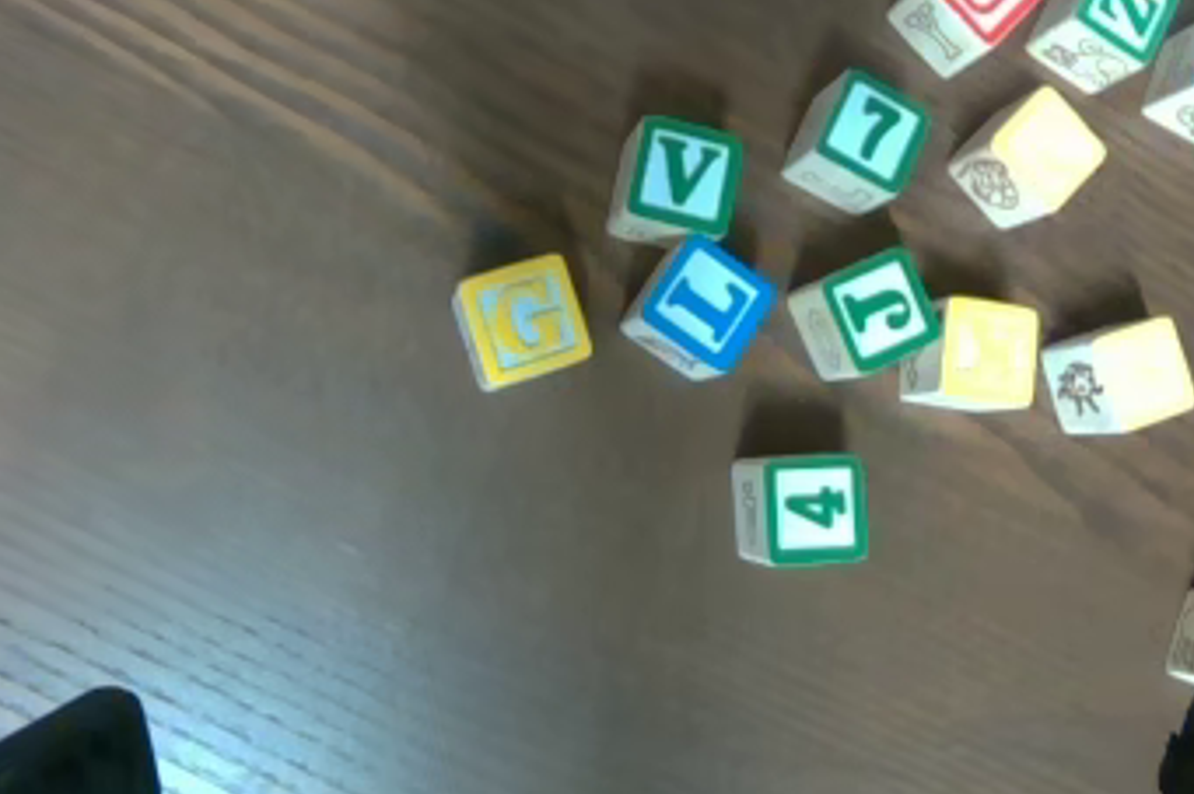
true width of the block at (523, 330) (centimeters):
3.2
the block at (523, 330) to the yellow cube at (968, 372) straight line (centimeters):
13.2
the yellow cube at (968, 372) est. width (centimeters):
3.4
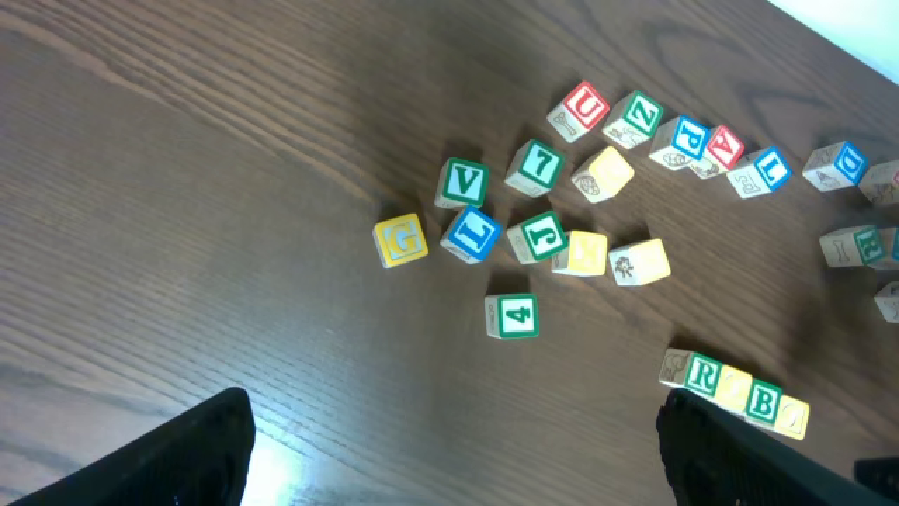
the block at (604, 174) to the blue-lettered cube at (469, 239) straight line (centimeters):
11.9
